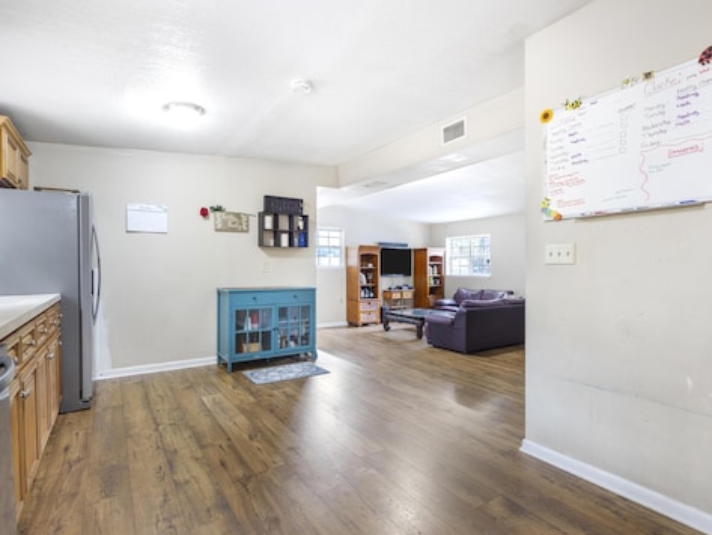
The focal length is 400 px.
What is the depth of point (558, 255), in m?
2.21
